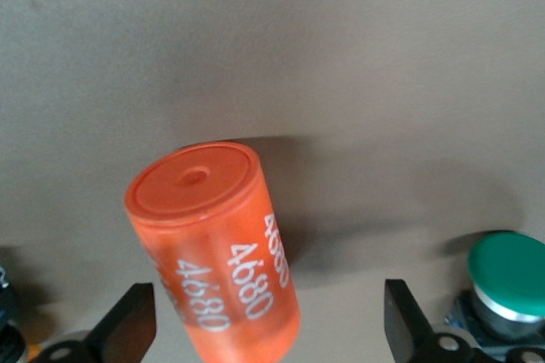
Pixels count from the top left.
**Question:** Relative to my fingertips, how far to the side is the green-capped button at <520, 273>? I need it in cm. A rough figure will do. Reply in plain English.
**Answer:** Relative to the jaws, the side-to-side position of the green-capped button at <520, 273> is 10 cm to the right.

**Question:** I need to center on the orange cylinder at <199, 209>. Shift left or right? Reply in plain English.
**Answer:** To bring the tool in line with the orange cylinder at <199, 209>, nudge it left.

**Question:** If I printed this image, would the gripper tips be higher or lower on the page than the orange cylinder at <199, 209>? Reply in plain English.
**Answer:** In the image, the gripper tips appear lower than the orange cylinder at <199, 209>.

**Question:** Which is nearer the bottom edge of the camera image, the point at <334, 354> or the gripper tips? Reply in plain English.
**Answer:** The point at <334, 354> is nearer the bottom of the camera image than the gripper tips.

